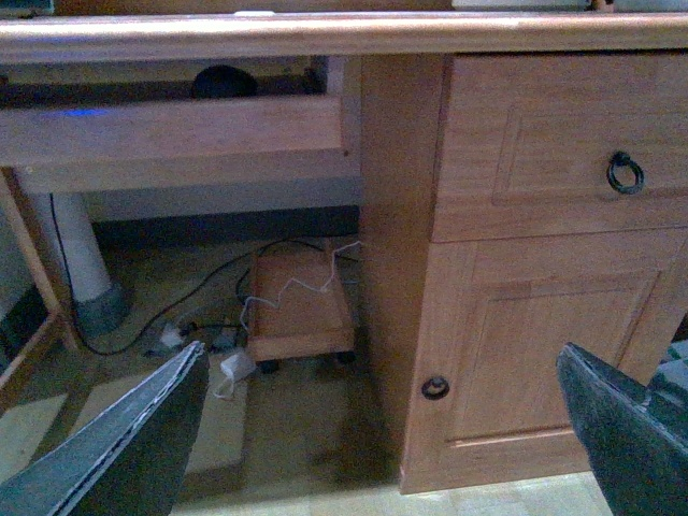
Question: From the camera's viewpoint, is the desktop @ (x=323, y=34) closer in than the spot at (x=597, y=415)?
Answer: No.

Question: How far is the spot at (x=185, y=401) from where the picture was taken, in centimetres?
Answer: 8.8 centimetres.

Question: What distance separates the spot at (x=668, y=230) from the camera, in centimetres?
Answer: 53.0 centimetres.

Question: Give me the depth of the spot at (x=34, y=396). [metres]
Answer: 0.995 metres.

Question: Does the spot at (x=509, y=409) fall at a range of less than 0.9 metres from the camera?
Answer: Yes.

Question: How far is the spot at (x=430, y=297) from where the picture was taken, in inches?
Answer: 21.4 inches.

